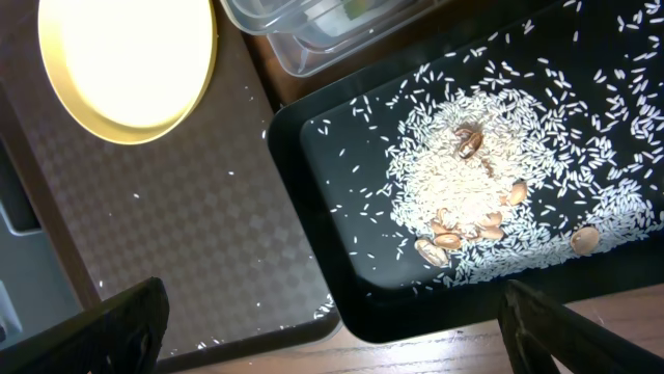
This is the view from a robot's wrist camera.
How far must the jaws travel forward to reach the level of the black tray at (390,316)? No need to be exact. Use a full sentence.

Along where the gripper points, the separation between its tips and the black tray is 13 centimeters.

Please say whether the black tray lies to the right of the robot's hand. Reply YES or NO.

YES.

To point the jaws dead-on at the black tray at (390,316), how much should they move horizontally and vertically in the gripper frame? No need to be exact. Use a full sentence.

Move the gripper 5 centimeters to the right and 14 centimeters down.

